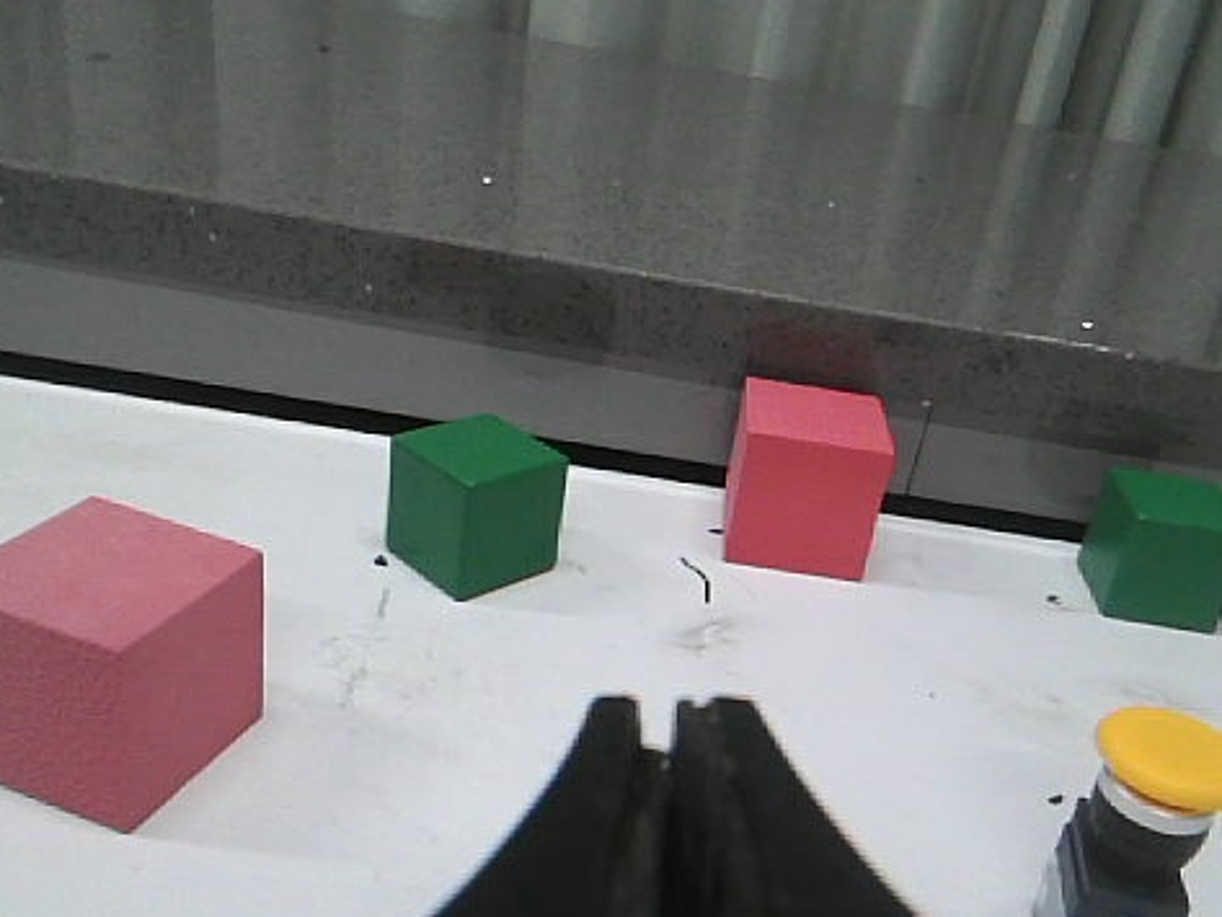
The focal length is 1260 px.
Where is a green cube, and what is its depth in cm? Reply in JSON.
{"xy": [474, 504], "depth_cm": 44.9}
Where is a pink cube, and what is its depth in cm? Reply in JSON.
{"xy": [102, 641], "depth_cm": 31.7}
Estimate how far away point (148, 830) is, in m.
0.343
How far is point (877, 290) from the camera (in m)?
0.570
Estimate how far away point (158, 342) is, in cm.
57.0
